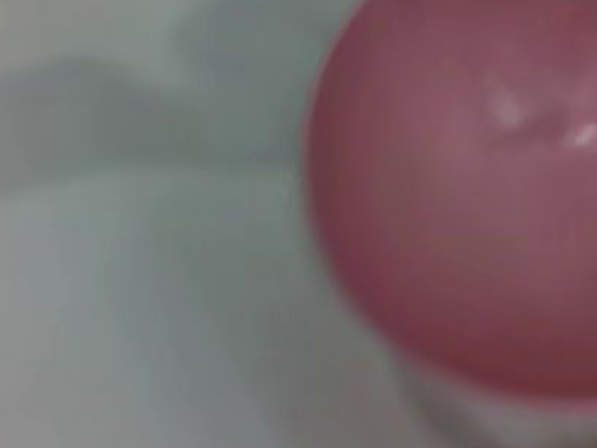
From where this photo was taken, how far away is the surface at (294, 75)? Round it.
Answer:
15 inches.
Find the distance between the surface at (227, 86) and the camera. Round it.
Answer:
15 inches.
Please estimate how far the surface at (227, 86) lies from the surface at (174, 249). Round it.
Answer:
3 inches.
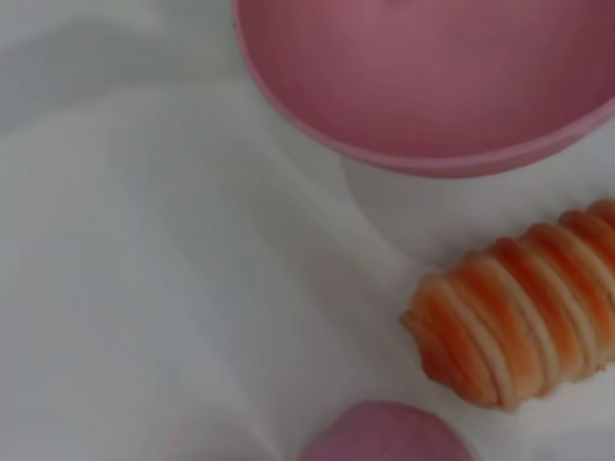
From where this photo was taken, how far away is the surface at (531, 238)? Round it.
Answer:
10 inches.
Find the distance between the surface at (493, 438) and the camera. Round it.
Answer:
9 inches.
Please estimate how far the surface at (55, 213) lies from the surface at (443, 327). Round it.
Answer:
7 inches.
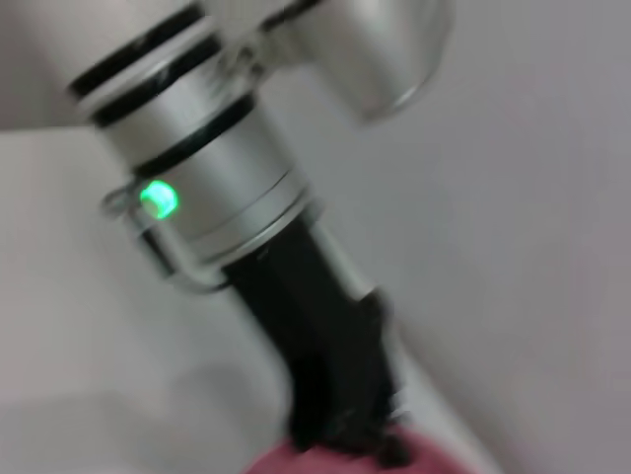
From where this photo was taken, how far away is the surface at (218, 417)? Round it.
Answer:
18 inches.
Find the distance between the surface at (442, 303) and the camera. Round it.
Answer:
21 inches.
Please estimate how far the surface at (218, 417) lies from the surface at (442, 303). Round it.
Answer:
8 inches.
